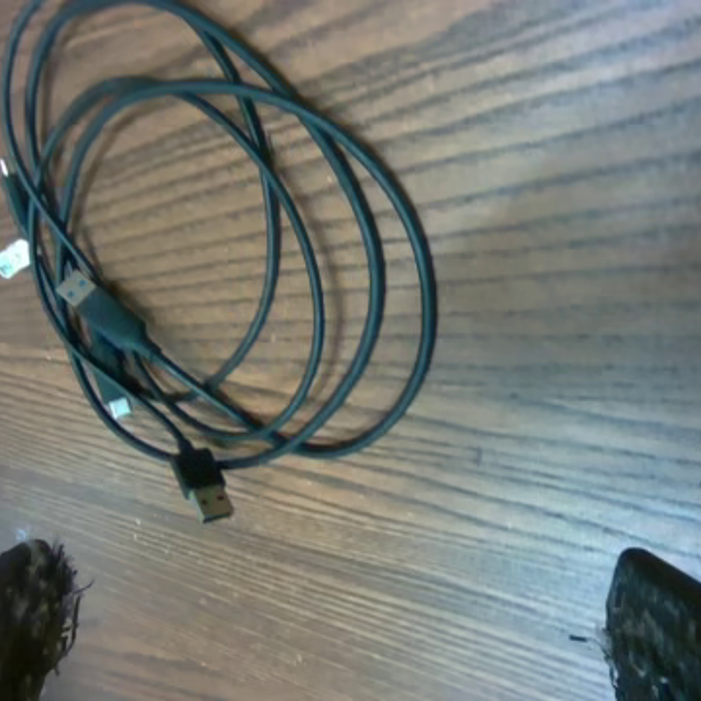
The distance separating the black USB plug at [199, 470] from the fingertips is 6.3 inches.
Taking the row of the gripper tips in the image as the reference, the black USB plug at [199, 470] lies above it.
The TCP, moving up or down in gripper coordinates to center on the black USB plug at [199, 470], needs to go 2.9 inches down.
